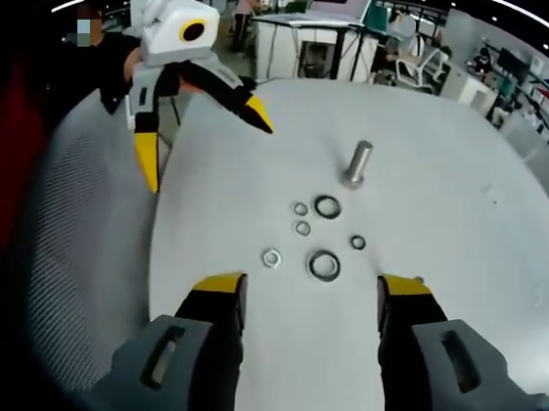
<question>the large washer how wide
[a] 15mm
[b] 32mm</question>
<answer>[b] 32mm</answer>
